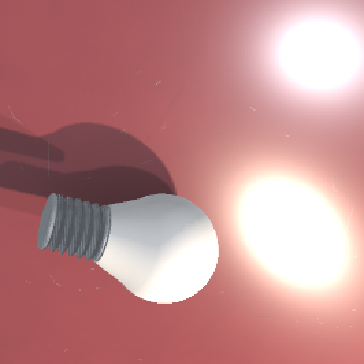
[request] The spot at pixel (x=314, y=297) or the bulb near (x=137, y=243), farther from camera?
[reply] The spot at pixel (x=314, y=297)
[request] Which would the camera see as farther away: the spot at pixel (x=356, y=248) or the spot at pixel (x=227, y=143)?
[reply] The spot at pixel (x=356, y=248)
[request] What's the distance from my viewpoint to the spot at pixel (x=305, y=2)? [cm]
[reply] 21.3 centimeters
[request] Let me know the depth of the spot at pixel (x=36, y=296). [cm]
[reply] 25.0 centimeters
[request] From the camera, how far is the spot at pixel (x=333, y=77)? [cm]
[reply] 23.4 centimeters
[request] Let me know the depth of the spot at pixel (x=92, y=25). [cm]
[reply] 19.2 centimeters
[request] how far apart the bulb near (x=137, y=243) and the spot at pixel (x=36, y=296)
[cm]
[reply] 8.6 centimeters
